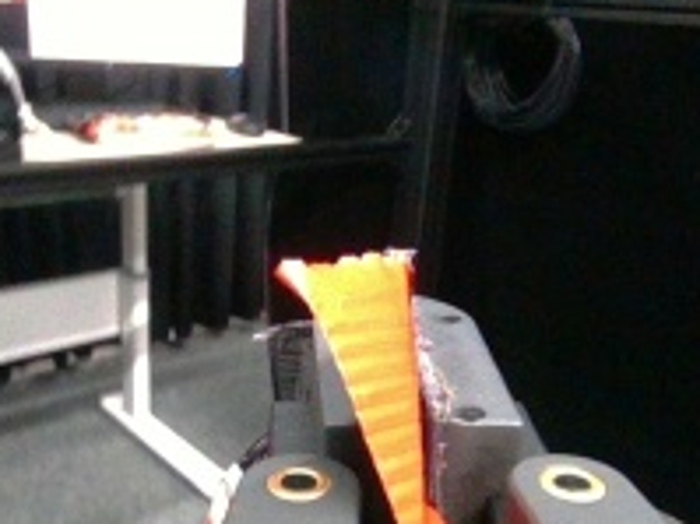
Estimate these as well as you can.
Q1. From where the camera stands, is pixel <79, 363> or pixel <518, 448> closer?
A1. Of pixel <79, 363> and pixel <518, 448>, the camera is closer to pixel <518, 448>.

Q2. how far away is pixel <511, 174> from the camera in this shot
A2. The camera depth at pixel <511, 174> is 4.6 ft.

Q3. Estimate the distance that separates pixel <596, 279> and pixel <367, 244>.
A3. The distance separating pixel <596, 279> and pixel <367, 244> is roughly 1.4 ft.

